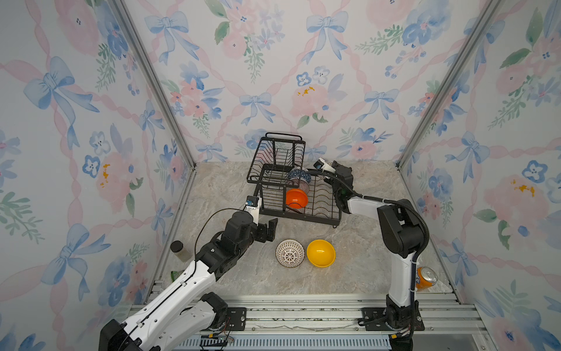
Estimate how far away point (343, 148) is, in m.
1.191
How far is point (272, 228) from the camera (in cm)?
68.9
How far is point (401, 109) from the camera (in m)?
1.023
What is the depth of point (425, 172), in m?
1.068
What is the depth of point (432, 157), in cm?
103.1
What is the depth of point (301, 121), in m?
1.065
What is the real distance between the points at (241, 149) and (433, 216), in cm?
100.1
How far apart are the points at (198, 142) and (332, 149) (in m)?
0.724
